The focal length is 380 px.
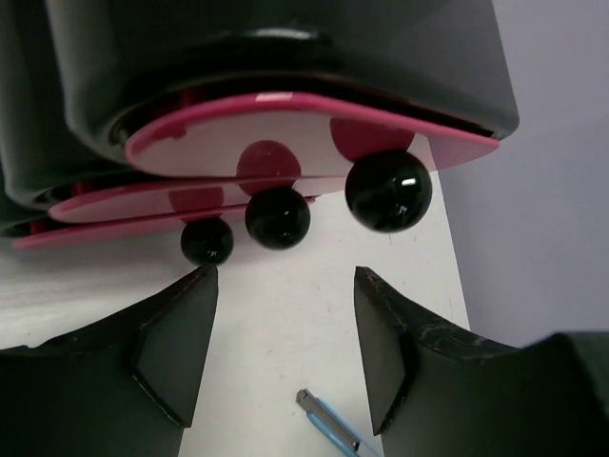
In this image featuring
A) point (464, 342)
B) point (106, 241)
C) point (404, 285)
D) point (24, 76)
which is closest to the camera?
point (464, 342)

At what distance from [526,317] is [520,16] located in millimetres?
434

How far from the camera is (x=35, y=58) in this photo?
9.6 centimetres

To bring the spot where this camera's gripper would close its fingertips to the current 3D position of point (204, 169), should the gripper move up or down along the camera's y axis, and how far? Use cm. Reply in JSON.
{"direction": "up", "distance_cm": 3.4}

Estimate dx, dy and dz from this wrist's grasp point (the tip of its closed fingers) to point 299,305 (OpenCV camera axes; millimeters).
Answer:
(7, 43, 159)

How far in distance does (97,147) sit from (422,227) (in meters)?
0.48

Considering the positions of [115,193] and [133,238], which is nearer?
[115,193]

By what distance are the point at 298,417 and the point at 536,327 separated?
1.414 ft

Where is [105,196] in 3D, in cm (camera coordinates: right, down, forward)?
(-5.7, -1.0, 10.9)

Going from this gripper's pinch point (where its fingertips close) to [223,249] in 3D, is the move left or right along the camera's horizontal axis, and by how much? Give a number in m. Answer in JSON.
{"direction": "left", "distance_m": 0.037}

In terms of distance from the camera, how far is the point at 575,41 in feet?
1.60

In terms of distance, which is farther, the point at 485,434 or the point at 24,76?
the point at 24,76

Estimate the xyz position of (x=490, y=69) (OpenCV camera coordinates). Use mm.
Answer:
(74, -62, 141)

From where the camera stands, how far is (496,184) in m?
0.56

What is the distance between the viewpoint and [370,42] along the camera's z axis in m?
0.07

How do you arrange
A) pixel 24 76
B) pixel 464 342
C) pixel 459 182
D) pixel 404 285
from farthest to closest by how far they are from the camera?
pixel 459 182 → pixel 404 285 → pixel 24 76 → pixel 464 342

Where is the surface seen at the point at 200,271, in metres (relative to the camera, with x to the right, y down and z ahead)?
(-0.034, 0.014, 0.133)

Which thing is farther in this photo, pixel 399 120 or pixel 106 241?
pixel 106 241

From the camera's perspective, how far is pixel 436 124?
0.12 metres

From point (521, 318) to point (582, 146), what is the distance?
0.834ft

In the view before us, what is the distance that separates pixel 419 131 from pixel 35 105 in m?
0.11

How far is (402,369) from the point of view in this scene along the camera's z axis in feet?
0.25

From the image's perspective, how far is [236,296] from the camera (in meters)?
0.27

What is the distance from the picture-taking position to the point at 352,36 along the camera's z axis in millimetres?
70

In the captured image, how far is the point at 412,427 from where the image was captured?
7.4 centimetres

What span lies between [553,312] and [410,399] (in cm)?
57.3

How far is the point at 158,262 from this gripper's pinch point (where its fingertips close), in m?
0.11
